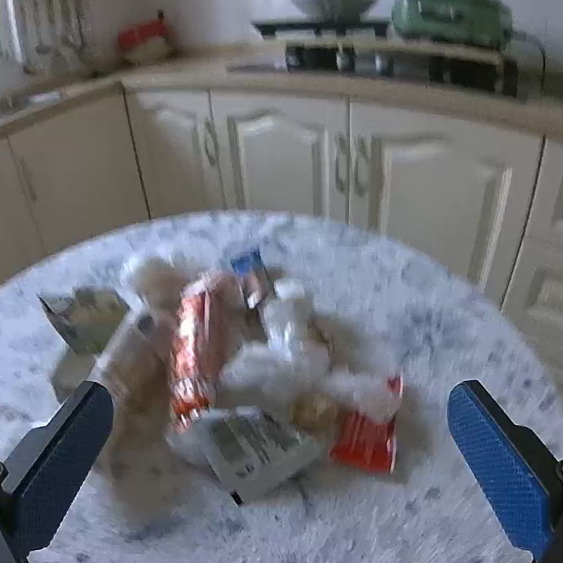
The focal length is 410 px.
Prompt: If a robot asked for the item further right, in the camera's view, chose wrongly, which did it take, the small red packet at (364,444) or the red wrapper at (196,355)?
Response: the red wrapper

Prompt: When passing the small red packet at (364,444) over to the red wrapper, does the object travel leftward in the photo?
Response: yes

